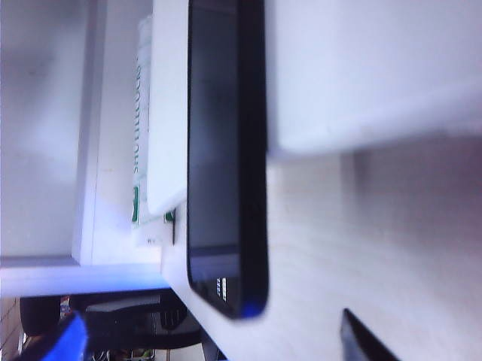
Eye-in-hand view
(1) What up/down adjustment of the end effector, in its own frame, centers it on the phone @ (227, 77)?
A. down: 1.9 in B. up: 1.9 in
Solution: B
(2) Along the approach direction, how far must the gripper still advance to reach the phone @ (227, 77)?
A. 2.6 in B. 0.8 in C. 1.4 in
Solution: A
